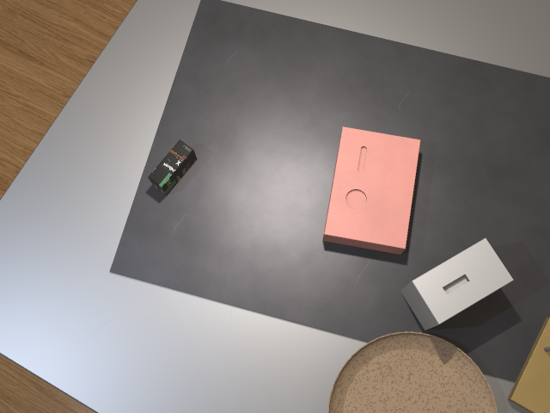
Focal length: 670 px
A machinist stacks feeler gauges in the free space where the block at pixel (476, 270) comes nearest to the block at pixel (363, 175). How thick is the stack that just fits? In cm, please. 3.2
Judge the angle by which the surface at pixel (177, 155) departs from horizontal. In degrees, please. 0
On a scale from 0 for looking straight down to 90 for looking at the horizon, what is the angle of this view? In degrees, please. 15
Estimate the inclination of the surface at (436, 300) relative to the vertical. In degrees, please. 90
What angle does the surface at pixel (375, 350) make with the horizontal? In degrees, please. 34
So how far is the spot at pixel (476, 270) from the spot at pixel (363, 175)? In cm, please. 15.1
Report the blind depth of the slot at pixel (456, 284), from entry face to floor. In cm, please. 0.7
